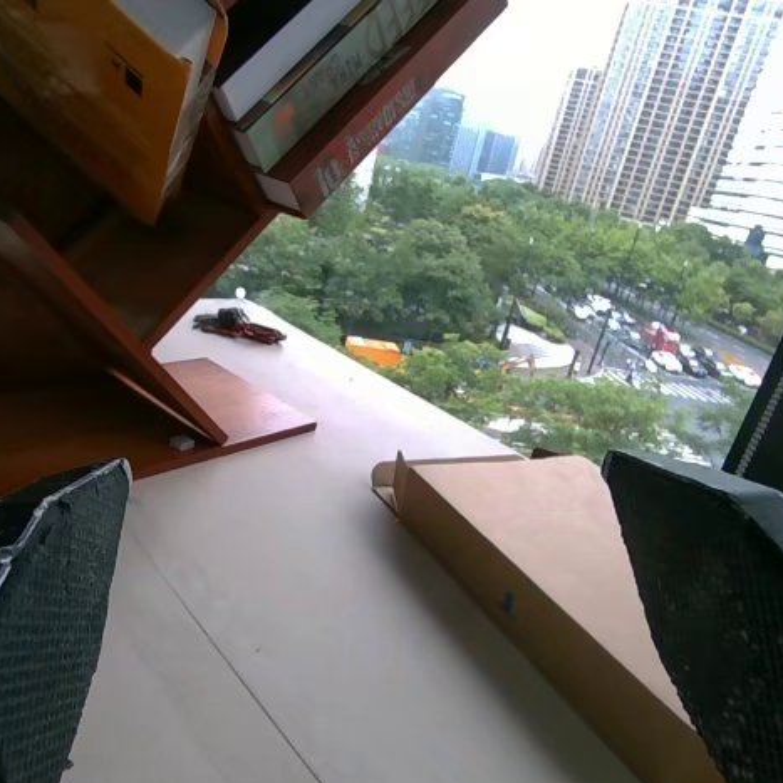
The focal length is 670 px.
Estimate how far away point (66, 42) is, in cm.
27.9
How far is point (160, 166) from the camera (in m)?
0.339
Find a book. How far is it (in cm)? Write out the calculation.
Location: (373, 108)
Edges: (364, 76), (403, 117)
Apparent span = sqrt((403 - 364)**2 + (117 - 76)**2) = 57 px
Actual span ~ 3.1 cm
Distance = focal length * actual span / apparent span = 670 * 3.1 / 57 = 36.4 cm
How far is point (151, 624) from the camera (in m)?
0.314
